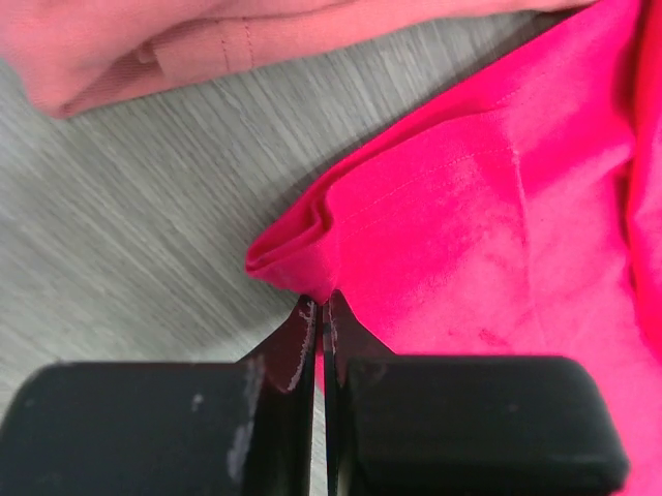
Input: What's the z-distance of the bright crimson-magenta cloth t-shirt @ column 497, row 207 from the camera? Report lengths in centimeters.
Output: The depth is 17.1 cm.
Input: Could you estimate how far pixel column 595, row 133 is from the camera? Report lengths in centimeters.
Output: Its depth is about 18.0 cm.
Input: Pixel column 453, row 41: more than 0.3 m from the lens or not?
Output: No
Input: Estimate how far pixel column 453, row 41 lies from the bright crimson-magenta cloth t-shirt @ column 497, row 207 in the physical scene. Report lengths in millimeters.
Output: Best guess: 68 mm.
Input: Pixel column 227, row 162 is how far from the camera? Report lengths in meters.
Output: Maybe 0.125 m.
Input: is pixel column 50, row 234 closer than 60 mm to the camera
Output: No
